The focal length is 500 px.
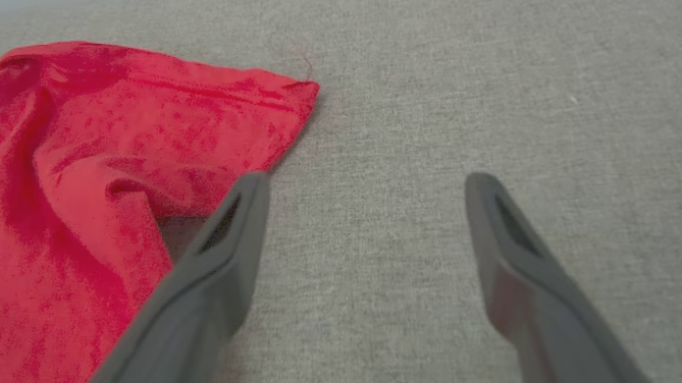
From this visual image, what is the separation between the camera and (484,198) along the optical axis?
0.319 feet

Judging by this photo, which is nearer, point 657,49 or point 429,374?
point 429,374

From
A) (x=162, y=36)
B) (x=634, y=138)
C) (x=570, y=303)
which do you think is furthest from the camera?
(x=162, y=36)

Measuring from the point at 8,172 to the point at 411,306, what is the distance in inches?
7.33

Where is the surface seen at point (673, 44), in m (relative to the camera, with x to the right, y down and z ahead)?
(0.151, -0.067, 0.213)

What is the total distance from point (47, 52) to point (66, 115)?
3.4cm

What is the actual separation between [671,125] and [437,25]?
11.5 cm

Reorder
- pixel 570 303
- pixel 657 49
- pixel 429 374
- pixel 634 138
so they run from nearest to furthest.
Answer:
1. pixel 570 303
2. pixel 429 374
3. pixel 634 138
4. pixel 657 49

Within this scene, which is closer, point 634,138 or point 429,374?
point 429,374

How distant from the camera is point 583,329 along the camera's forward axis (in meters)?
0.070

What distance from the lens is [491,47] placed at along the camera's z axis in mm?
231

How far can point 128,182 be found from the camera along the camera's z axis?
201mm

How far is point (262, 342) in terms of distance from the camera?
17.8 cm

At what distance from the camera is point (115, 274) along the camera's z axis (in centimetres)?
19.3

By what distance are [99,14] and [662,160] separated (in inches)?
12.83

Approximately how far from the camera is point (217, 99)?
23.9 centimetres

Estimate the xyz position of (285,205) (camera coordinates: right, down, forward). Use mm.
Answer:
(-22, 5, 204)

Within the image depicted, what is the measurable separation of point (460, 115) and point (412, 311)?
3.46 inches

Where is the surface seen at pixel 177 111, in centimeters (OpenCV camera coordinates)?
(-7.9, -3.9, 24.1)

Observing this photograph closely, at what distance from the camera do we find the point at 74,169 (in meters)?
0.206

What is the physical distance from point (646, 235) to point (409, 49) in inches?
5.21

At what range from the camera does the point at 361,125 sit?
219mm

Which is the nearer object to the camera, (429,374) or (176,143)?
(429,374)
